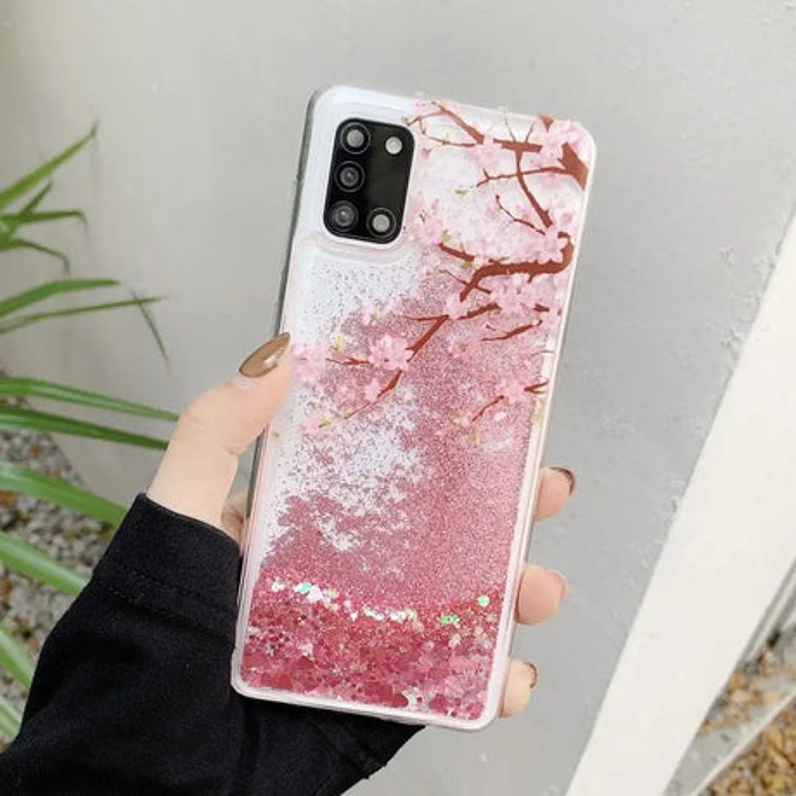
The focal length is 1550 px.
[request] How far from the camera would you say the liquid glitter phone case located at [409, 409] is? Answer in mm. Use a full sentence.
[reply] Seen from the camera, the liquid glitter phone case located at [409, 409] lies at a depth of 416 mm.
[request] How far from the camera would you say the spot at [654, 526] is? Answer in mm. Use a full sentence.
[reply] Seen from the camera, the spot at [654, 526] lies at a depth of 422 mm.
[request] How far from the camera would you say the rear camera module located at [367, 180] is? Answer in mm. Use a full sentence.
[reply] Seen from the camera, the rear camera module located at [367, 180] lies at a depth of 399 mm.
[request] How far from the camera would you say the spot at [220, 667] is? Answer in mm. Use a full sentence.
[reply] Seen from the camera, the spot at [220, 667] lies at a depth of 408 mm.
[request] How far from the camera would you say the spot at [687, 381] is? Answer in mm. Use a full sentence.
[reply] Seen from the camera, the spot at [687, 381] lies at a depth of 398 mm.
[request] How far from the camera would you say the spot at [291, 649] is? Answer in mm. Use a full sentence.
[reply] Seen from the camera, the spot at [291, 649] lies at a depth of 426 mm.
